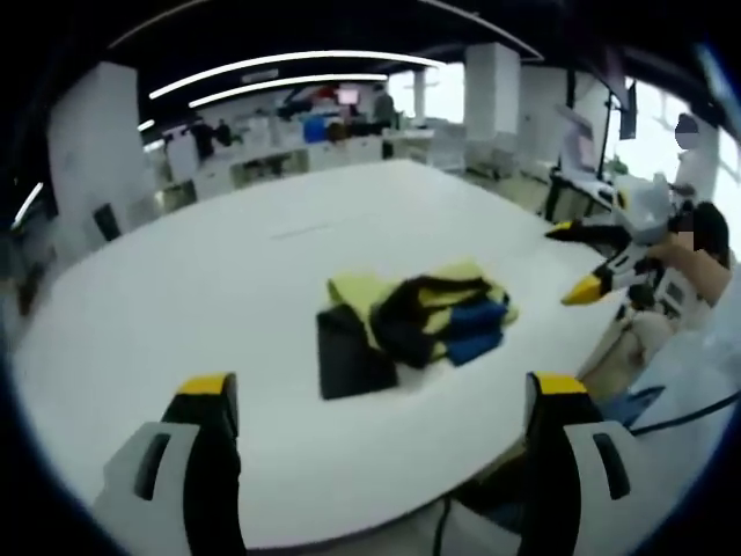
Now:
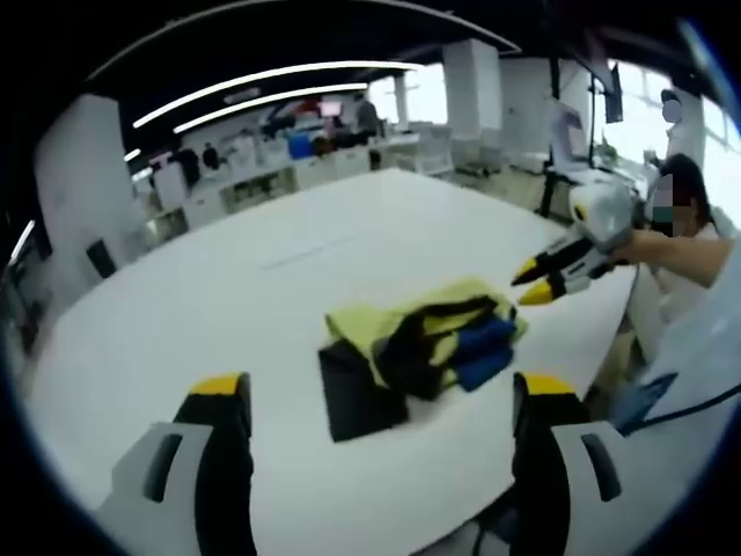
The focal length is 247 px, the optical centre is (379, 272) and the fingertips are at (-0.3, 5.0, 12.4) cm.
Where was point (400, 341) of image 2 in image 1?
[396, 306]
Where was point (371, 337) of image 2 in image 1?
[369, 301]
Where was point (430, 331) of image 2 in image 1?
[424, 303]
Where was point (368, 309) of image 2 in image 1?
[369, 278]
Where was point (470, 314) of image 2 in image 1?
[464, 293]
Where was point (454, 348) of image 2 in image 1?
[447, 322]
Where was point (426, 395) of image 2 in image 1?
[416, 364]
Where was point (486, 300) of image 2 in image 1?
[480, 283]
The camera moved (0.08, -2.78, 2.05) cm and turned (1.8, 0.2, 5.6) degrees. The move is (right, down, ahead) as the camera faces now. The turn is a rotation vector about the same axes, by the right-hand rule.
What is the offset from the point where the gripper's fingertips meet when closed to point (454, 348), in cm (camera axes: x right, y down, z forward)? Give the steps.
In image 1: (447, 322)
Lens distortion: too large to triangulate
Estimated depth ≈ 27.7 cm
Right of the camera ≈ 9.0 cm
Down from the camera ≈ 9.1 cm
From the fingertips = (right, down, depth) - fingertips = (9.0, 9.1, 27.7) - (-0.3, 5.0, 12.4) = (9.3, 4.1, 15.3) cm
Would closing now pinch that exact spot? no
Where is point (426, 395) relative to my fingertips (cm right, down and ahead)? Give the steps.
In image 1: (416, 364)
Lens distortion: too large to triangulate
Estimated depth ≈ 25.0 cm
Right of the camera ≈ 5.3 cm
Down from the camera ≈ 13.9 cm
From the fingertips = (right, down, depth) - fingertips = (5.3, 13.9, 25.0) - (-0.3, 5.0, 12.4) = (5.6, 8.9, 12.6) cm
Would closing now pinch that exact spot? no
